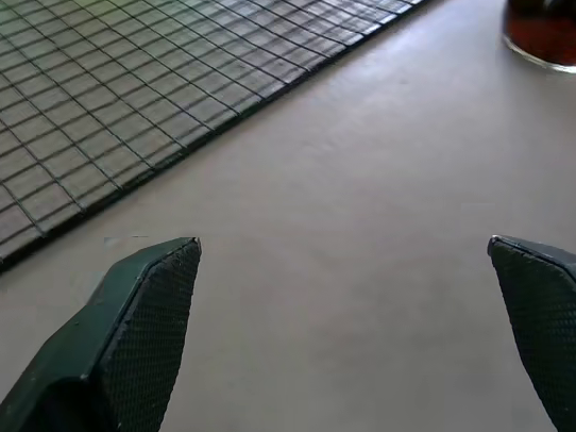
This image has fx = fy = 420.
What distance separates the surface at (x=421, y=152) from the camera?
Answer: 15.7 cm.
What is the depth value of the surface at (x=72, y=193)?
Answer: 14.5 cm.
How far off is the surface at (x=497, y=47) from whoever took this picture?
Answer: 19.5 cm.
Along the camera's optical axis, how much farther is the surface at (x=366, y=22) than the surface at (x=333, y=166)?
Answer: 5.2 cm.
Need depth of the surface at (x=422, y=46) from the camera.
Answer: 19.5 cm.
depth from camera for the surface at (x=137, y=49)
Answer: 19.4 cm.
